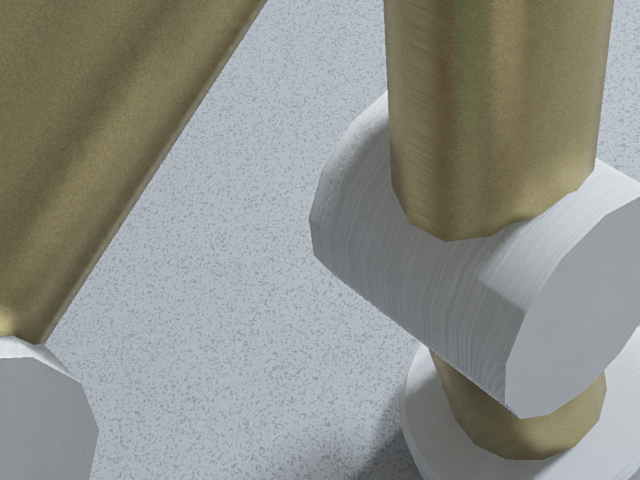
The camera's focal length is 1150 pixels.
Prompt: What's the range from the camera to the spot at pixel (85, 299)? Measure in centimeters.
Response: ~73.4 centimeters

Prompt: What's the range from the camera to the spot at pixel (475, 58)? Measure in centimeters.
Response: ~36.6 centimeters

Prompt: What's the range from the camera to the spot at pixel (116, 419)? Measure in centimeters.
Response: ~67.5 centimeters

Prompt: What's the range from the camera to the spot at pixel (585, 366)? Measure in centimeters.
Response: ~46.6 centimeters

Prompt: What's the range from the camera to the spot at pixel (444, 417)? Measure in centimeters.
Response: ~58.1 centimeters

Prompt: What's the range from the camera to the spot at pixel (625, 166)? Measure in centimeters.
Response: ~68.3 centimeters

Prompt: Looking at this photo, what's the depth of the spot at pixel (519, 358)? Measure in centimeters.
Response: ~42.0 centimeters

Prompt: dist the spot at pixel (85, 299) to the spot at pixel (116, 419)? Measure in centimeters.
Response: ~9.5 centimeters

